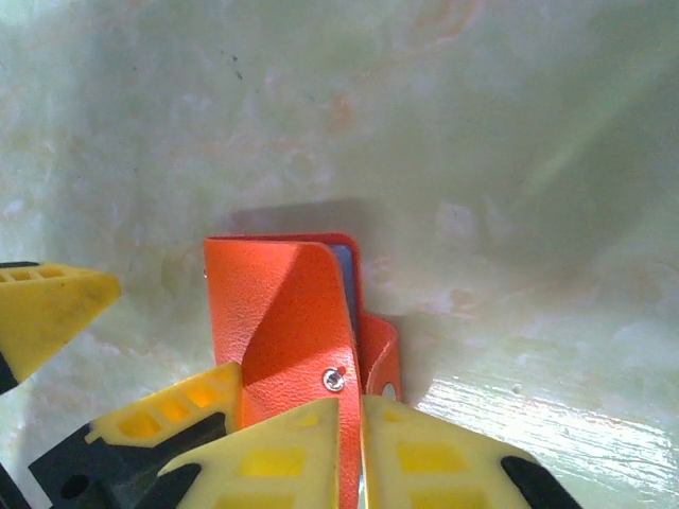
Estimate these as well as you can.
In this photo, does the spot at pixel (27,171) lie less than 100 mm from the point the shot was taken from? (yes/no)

No.

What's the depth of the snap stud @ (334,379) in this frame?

145 mm.

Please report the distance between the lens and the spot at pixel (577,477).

126 mm.

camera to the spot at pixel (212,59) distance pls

171 mm.

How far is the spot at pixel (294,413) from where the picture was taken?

82 mm.

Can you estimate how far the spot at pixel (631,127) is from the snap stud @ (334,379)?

116 mm.

